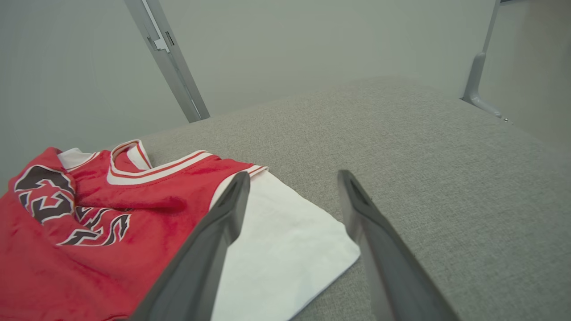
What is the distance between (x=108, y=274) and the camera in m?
0.171

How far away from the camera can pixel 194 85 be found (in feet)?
2.190

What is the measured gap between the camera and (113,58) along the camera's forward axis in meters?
0.580

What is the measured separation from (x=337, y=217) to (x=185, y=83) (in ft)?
2.123

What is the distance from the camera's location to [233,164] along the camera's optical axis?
24.3 cm

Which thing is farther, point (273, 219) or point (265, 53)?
point (265, 53)

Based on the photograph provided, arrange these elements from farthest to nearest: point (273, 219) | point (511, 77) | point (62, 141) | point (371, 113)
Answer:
point (511, 77) > point (62, 141) > point (371, 113) > point (273, 219)

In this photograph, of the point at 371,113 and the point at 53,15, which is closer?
the point at 371,113

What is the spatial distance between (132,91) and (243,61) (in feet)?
1.105

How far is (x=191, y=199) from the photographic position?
0.200 m

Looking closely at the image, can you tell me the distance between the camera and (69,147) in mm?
694

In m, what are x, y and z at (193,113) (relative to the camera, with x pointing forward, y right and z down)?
(0.711, -0.295, -0.151)

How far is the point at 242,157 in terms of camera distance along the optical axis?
10.83 inches

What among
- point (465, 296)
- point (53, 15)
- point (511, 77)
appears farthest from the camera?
point (511, 77)

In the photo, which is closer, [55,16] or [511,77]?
[55,16]

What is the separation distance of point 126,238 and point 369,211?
0.213 metres

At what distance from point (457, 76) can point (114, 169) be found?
1.007m

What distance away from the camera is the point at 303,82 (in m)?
0.708

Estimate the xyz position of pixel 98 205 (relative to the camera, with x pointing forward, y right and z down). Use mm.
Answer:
(231, -200, 49)

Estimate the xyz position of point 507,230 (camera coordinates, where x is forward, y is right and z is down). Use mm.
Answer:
(152, 160, 51)

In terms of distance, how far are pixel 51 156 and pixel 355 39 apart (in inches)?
28.84

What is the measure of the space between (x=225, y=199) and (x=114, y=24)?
2.307 feet

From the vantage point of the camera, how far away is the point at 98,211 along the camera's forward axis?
0.718 feet
